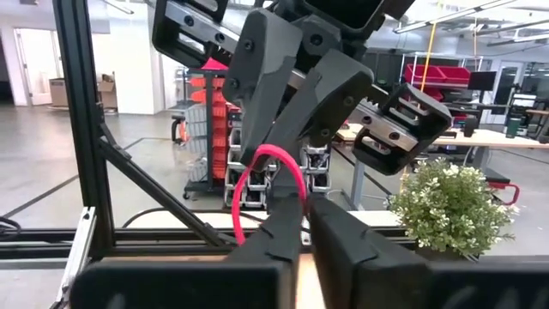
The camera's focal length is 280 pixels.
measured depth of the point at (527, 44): 428.5 cm
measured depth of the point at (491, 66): 439.8 cm
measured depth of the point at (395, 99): 16.9 cm
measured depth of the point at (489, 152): 249.3 cm
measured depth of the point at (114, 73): 500.6 cm
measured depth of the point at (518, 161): 448.8 cm
